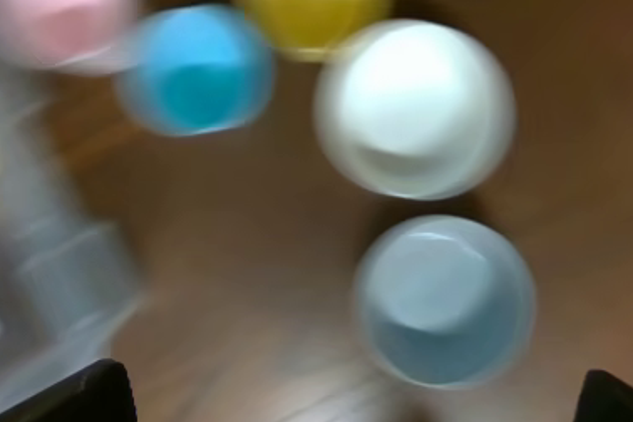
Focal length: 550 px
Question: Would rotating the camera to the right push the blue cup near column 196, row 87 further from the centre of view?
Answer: yes

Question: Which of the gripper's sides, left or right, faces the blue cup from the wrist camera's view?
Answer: left

